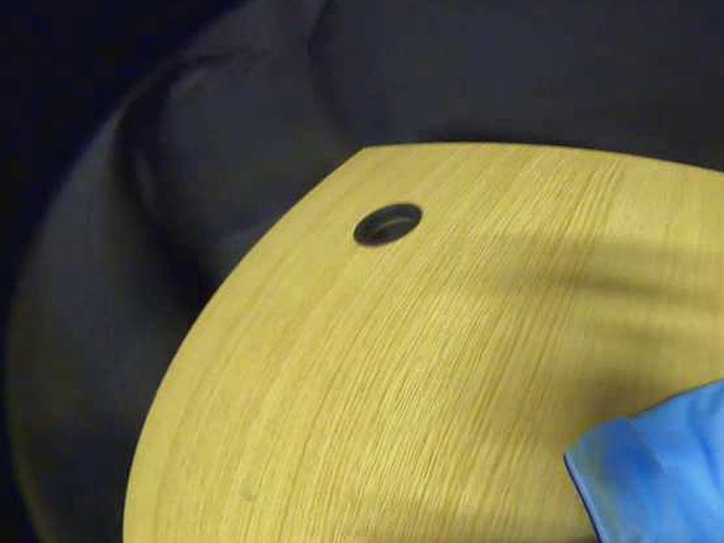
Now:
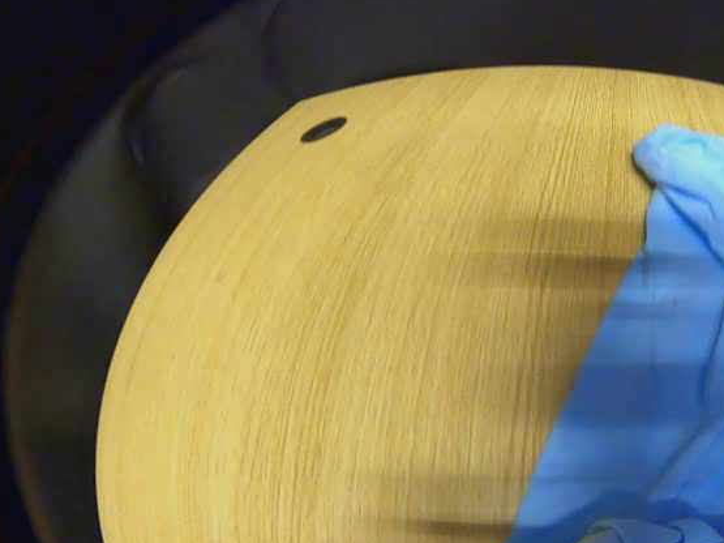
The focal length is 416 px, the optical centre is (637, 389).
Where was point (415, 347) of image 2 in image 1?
out of view
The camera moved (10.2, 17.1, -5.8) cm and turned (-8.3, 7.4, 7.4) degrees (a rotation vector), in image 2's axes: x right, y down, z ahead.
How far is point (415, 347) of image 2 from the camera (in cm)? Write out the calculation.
In image 1: out of view, so can't triangulate
Depth by eye ≈ 21.4 cm
